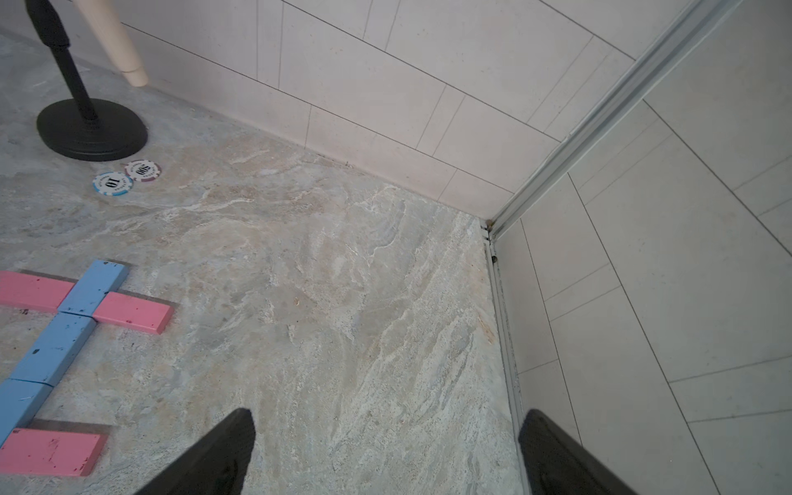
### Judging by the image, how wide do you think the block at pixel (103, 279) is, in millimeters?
Around 33 millimeters, I'd say.

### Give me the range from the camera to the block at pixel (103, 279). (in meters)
It's roughly 0.308 meters from the lens.

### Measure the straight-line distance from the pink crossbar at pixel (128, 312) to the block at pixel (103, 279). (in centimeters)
I'd say 4.9 centimeters.

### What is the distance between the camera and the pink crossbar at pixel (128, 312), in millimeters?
The camera is 299 millimeters from the pink crossbar at pixel (128, 312).

